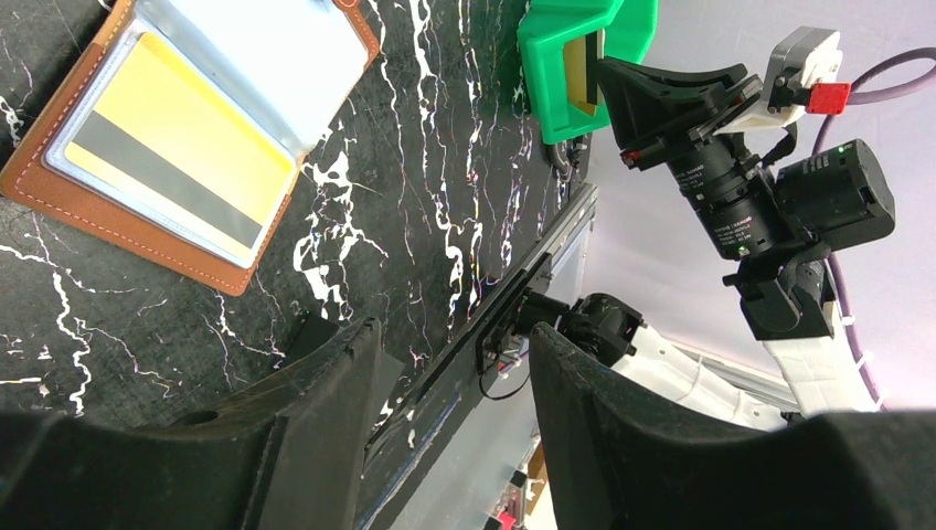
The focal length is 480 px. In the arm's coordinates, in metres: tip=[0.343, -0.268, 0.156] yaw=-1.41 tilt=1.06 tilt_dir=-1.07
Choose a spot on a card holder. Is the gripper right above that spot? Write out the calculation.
Card holder: pixel (43, 190)
Going straight down, the gripper lands at: (201, 226)
Gap right in the image ≈ -0.044 m
Gap up in the image ≈ 0.033 m
Image right, in the arm's axes = (cos(yaw), sin(yaw)) = (cos(-1.41), sin(-1.41)) = (0.160, -0.987)
Image up, in the arm's axes = (-sin(yaw), cos(yaw)) = (0.987, 0.160)
Move = gap right · image right + gap up · image up = -0.044 · (0.160, -0.987) + 0.033 · (0.987, 0.160) = (0.026, 0.049) m
New position = tip + move = (0.343, -0.268) + (0.026, 0.049) = (0.369, -0.219) m
Distance to move = √(0.026² + 0.049²) = 0.055 m
Lined up (within 0.02 m)? 0.055 ≥ 0.02, so no
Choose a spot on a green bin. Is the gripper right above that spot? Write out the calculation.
Green bin: pixel (544, 72)
Going straight down, the gripper lands at: (201, 226)
Gap right in the image ≈ 0.321 m
Gap up in the image ≈ 0.013 m
Image right, in the arm's axes = (cos(yaw), sin(yaw)) = (cos(-1.41), sin(-1.41)) = (0.160, -0.987)
Image up, in the arm's axes = (-sin(yaw), cos(yaw)) = (0.987, 0.160)
Move = gap right · image right + gap up · image up = 0.321 · (0.160, -0.987) + 0.013 · (0.987, 0.160) = (0.064, -0.315) m
New position = tip + move = (0.343, -0.268) + (0.064, -0.315) = (0.407, -0.583) m
Distance to move = √(0.064² + (-0.315)²) = 0.321 m
Lined up (within 0.02 m)? 0.321 ≥ 0.02, so no
